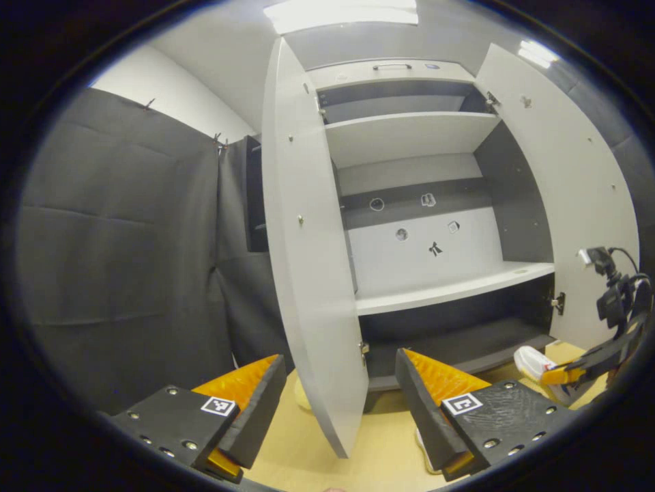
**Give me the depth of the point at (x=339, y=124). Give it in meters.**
0.50 m

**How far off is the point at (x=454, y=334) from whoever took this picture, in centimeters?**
50 cm

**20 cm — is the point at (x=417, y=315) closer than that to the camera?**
no

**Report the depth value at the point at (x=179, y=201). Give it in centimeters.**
80 cm

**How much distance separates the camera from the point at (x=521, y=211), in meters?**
0.42 m

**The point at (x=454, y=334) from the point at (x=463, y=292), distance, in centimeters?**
27 cm

